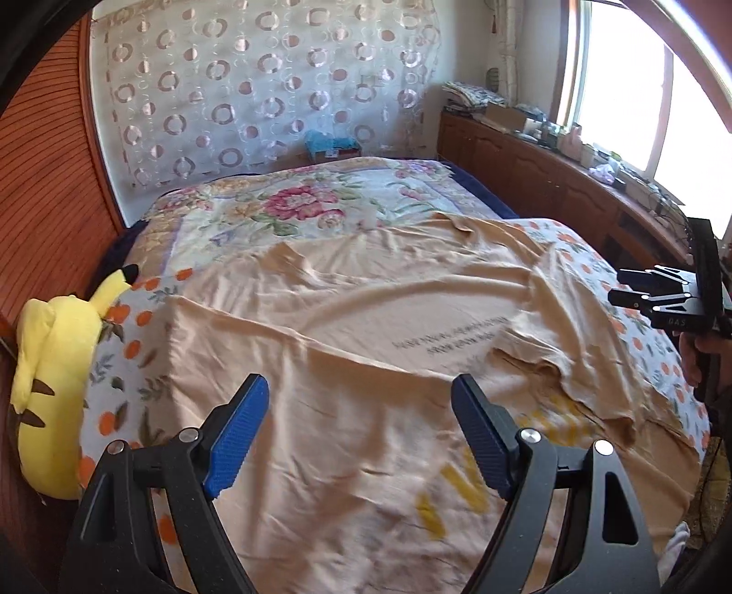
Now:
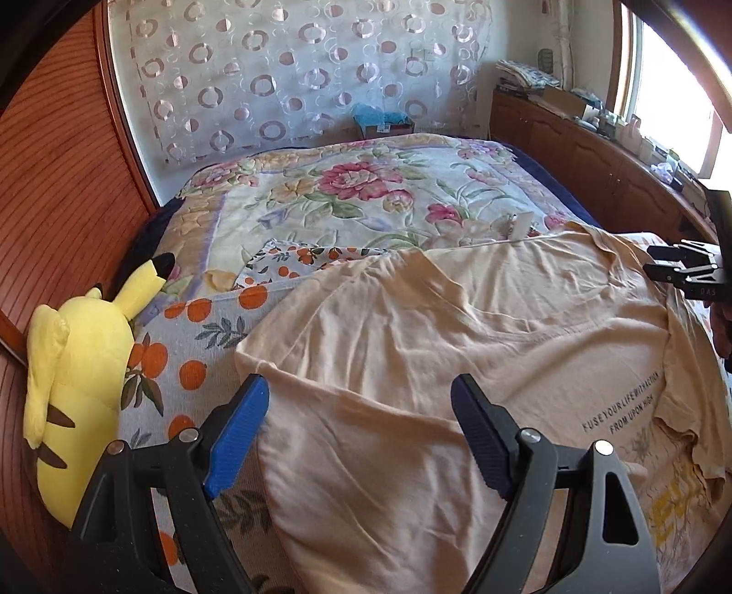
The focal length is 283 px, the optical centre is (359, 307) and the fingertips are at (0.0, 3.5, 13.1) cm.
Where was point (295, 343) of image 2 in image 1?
[203, 294]
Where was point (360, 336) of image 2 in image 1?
[238, 289]
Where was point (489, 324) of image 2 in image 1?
[324, 279]
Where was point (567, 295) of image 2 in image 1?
[405, 262]
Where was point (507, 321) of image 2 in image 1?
[338, 278]
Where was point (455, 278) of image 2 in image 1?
[306, 254]
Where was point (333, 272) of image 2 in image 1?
[231, 257]
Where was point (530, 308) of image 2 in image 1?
[364, 271]
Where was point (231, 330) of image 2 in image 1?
[169, 292]
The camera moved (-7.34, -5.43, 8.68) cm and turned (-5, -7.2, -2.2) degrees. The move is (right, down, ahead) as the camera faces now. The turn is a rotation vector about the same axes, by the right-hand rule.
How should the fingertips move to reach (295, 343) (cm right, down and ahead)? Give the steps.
Same point in image 1: (203, 294)
Lens distortion: large, but it mostly cancels out here
Corrected for the turn = (203, 294) rotated by (5, 7.2, 2.2) degrees = (247, 265)
Shift in y = 265 − 343 = -78 px
Pixels from centre = 265 − 307 = -42 px
Depth = (focal length × move down − pixels from centre × move ahead) / shift = (283 × (-5.43) − (-42) × 8.68) / (-78) = (-1536.69 − (-364.56)) / (-78) = -1172.13 / (-78) = 15.0 cm
Right of the camera = (x − centre x) × depth / focal length = (295 − 359) × 15.0 / 283 = -3.4 cm
Down from the camera = (y − centre y) × depth / focal length = (343 − 307) × 15.0 / 283 = 1.9 cm
Offset = (right, down, depth) − fingertips = (-3.4, 1.9, 15.0) − (0.0, 3.5, 13.1) = (-3.4, -1.6, 1.9) cm
Would closing now pinch that exact spot? no
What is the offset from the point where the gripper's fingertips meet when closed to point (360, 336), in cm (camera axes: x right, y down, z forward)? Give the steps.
Same point in image 1: (238, 289)
Lens distortion: too large to triangulate
Estimated depth ≈ 14.8 cm
Right of the camera = (x − centre x) × depth / focal length = (360 − 359) × 14.8 / 283 = 0.1 cm
Down from the camera = (y − centre y) × depth / focal length = (336 − 307) × 14.8 / 283 = 1.5 cm
Offset = (right, down, depth) − fingertips = (0.1, 1.5, 14.8) − (0.0, 3.5, 13.1) = (0.1, -2.0, 1.7) cm
Would closing now pinch that exact spot? no
